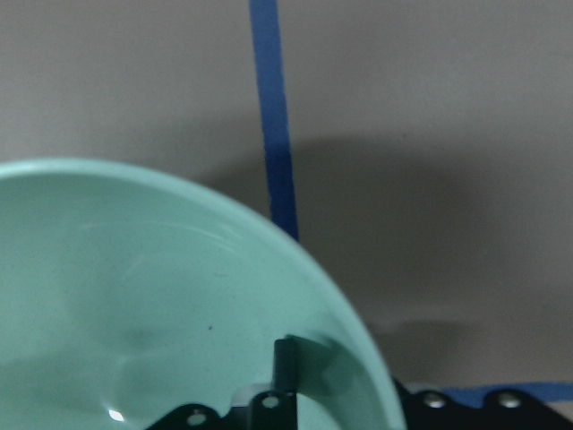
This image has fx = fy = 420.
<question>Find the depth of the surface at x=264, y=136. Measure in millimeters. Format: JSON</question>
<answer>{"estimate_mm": 157}</answer>
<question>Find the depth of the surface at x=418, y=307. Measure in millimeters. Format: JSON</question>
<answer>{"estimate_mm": 164}</answer>
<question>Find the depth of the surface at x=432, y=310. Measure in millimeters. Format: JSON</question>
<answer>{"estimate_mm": 164}</answer>
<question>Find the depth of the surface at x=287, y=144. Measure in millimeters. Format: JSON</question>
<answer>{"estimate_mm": 157}</answer>
